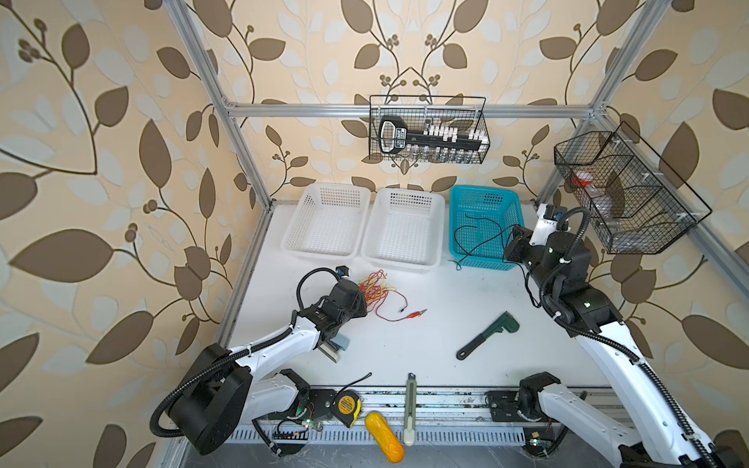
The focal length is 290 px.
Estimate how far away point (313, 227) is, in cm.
114.2
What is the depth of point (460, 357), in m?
0.824
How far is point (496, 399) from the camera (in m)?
0.761
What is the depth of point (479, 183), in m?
1.182
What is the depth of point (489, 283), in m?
0.995
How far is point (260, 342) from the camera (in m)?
0.506
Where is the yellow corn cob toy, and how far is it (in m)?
(383, 434), 0.681 m
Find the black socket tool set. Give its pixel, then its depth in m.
(395, 136), 0.855 m
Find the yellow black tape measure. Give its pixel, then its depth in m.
(346, 405), 0.724 m
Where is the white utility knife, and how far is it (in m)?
(410, 384), 0.779 m
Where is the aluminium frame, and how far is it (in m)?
(624, 142), 0.791 m
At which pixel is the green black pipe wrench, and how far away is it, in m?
(506, 320), 0.884 m
